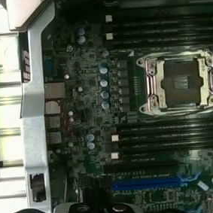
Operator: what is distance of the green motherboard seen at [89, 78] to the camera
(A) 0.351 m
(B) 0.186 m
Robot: A
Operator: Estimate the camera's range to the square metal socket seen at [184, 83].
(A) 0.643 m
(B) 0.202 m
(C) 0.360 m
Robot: C
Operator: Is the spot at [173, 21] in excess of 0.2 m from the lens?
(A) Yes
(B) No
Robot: A
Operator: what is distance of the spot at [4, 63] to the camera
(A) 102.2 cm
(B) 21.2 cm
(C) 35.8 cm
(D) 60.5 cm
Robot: C
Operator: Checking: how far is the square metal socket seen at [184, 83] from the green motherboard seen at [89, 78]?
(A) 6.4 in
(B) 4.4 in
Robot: B
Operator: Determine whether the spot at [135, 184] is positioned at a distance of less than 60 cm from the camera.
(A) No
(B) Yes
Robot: B
